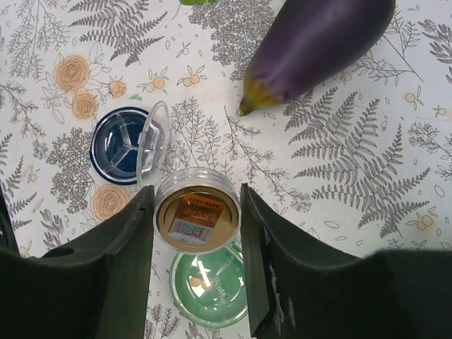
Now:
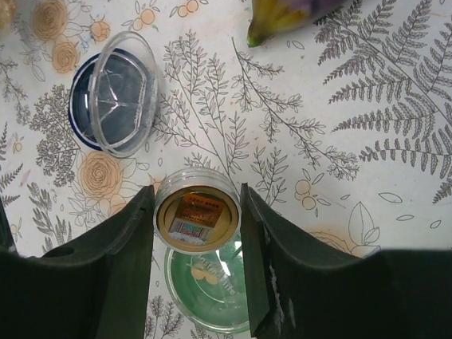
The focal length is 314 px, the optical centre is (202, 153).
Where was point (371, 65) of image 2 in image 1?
[318, 134]
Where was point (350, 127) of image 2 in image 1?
[305, 175]
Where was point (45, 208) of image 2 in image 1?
[56, 232]
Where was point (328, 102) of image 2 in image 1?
[291, 157]
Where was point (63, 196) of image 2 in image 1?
[75, 221]
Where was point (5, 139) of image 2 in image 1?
[20, 171]
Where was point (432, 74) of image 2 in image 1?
[356, 143]
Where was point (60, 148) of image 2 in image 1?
[75, 180]
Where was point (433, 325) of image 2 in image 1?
on the gripper
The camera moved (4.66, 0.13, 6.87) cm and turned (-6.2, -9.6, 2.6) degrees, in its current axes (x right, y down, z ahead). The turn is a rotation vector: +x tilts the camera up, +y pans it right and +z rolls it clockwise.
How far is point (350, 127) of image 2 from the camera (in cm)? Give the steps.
In image 1: (305, 175)
Lens distortion: small
Without the rotation = (305, 175) rotated by (6.2, 9.6, -2.6) degrees = (367, 135)
Disparity in x = 367 - 350 = 17 px
Pixels from centre = 367 - 202 = 165 px
Depth = (focal length * move right - pixels from centre * move ahead) / disparity = (314 * 4.66 - 165 * 6.87) / 17 = (1463.24 - 1133.55) / 17 = 329.69 / 17 = 19.4 cm
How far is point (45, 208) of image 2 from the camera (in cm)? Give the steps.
In image 1: (56, 232)
Lens distortion: small
Without the rotation = (56, 232) rotated by (6.2, 9.6, -2.6) degrees = (121, 198)
Disparity in x = 121 - 45 = 76 px
Pixels from centre = 121 - 202 = -81 px
Depth = (focal length * move right - pixels from centre * move ahead) / disparity = (314 * 4.66 - (-81) * 6.87) / 76 = (1463.24 - (-556.47)) / 76 = 2019.71 / 76 = 26.6 cm
